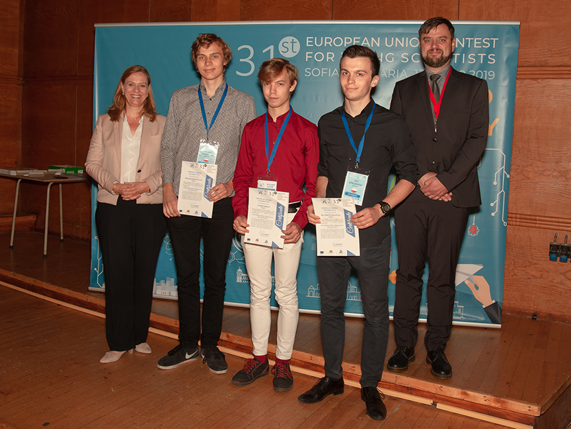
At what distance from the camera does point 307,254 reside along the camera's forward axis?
144 inches

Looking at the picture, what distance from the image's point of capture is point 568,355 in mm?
3011

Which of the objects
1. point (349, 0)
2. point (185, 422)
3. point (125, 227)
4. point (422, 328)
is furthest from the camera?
point (349, 0)

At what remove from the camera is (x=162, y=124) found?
293 centimetres

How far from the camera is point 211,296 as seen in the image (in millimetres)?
2857

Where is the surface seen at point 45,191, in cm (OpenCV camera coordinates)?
(-305, -29, 622)

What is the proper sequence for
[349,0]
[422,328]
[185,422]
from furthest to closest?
[349,0], [422,328], [185,422]

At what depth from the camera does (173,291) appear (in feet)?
12.8

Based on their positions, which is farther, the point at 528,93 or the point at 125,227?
the point at 528,93

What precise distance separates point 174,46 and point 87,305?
7.13 ft

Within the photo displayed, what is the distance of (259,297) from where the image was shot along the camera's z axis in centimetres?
268

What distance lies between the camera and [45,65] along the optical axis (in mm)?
6086

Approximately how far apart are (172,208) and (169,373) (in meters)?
1.02

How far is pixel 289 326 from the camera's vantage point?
8.66ft

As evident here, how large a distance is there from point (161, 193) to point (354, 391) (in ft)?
5.29

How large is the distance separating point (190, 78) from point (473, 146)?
2.17 meters

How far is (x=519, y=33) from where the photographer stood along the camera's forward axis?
11.1 feet

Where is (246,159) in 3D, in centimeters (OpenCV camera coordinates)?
(-21, -30, 261)

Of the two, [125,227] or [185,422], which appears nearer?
[185,422]

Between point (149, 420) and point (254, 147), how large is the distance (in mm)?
1477

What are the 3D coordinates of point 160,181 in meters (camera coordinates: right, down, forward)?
(-0.74, -0.20, 2.89)

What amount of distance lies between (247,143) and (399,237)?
3.28 ft

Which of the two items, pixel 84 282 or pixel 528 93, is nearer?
pixel 528 93
